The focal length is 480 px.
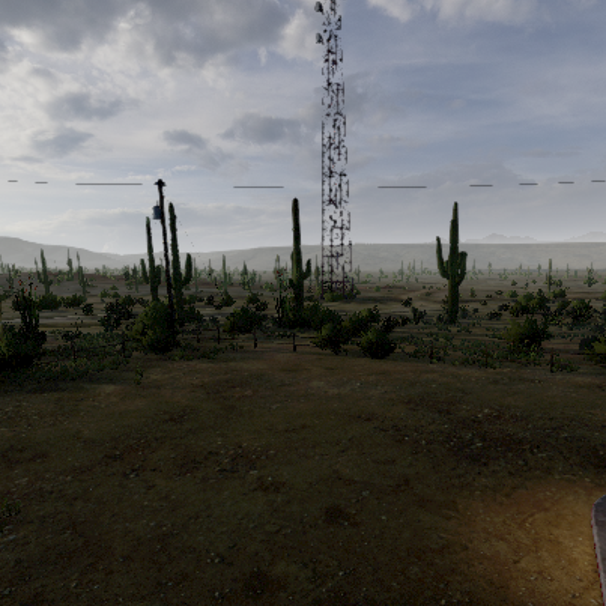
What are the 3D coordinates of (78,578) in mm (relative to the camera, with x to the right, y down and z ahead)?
(-2928, 3633, 6075)

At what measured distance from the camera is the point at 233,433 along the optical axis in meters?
11.6

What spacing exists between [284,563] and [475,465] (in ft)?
15.4

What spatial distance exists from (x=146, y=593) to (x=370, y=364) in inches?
645

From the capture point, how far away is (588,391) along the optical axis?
14698mm

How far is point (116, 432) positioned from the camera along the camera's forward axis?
478 inches

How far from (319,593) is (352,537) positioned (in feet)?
4.33

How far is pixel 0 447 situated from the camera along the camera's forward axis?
1131 centimetres

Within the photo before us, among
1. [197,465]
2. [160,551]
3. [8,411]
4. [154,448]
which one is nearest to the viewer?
[160,551]

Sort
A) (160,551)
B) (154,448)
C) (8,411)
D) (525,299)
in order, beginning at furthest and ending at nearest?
(525,299), (8,411), (154,448), (160,551)

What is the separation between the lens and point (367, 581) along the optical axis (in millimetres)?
5589

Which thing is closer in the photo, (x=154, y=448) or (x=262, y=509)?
(x=262, y=509)

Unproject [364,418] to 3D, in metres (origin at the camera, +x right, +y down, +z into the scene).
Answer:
(1.64, 3.14, 12.36)

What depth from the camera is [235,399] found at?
15247 mm

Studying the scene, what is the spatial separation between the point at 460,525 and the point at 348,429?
4905 millimetres

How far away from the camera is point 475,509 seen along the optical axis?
7.25 meters

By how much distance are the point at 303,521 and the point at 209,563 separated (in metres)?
1.59

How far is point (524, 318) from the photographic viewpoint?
46.5 m

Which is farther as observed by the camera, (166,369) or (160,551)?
(166,369)

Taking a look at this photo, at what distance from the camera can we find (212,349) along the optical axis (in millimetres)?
26302

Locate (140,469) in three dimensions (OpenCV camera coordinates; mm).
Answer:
(-3283, 3451, 9625)

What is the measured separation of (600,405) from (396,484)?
319 inches

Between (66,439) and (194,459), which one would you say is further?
(66,439)
